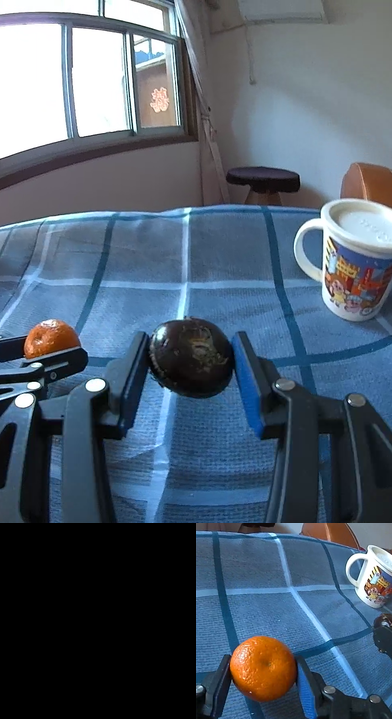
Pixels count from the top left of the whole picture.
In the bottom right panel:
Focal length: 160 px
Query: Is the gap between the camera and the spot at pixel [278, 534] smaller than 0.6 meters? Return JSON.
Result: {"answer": true}
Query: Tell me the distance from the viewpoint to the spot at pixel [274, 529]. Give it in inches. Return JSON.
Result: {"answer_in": 82.4}
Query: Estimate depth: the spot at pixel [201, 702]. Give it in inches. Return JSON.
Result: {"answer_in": 2.5}
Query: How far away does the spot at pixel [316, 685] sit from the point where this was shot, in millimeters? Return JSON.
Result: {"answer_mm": 84}
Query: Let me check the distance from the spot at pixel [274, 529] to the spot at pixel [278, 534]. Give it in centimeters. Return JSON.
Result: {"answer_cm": 220.5}
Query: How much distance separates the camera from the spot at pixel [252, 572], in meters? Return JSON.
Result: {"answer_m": 0.217}
